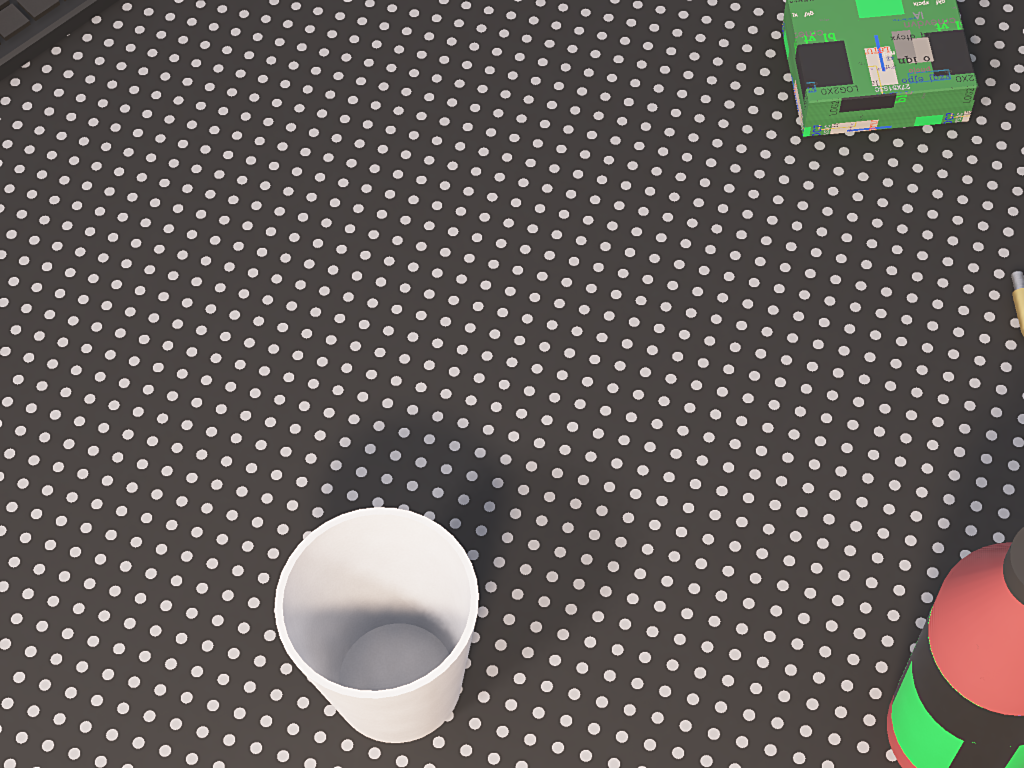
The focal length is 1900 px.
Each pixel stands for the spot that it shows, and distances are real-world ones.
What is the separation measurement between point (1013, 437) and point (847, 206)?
0.475 feet

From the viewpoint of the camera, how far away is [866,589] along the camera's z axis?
0.843 m

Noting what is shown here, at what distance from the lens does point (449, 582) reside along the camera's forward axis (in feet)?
2.567

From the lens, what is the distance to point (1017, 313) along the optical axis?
0.902 meters

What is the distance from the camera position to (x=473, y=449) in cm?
88.3

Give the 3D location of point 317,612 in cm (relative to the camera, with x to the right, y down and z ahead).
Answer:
(-8.1, 9.5, 79.1)

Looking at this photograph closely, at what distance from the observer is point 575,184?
3.118ft

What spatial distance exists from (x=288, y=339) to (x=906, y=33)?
344 mm

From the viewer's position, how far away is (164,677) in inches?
32.88

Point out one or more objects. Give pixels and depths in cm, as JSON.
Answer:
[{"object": "cup", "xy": [381, 619], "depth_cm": 83.4}]

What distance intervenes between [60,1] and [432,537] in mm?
408

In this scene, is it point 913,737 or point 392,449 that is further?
point 392,449

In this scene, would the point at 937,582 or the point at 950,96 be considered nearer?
the point at 937,582

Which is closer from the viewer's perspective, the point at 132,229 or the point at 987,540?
the point at 987,540

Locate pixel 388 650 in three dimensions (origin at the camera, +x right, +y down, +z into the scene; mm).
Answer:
(-54, 117, 833)

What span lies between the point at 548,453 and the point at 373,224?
6.07 inches

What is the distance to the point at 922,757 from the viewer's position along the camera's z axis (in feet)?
2.548

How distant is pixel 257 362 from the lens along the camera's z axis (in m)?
0.908
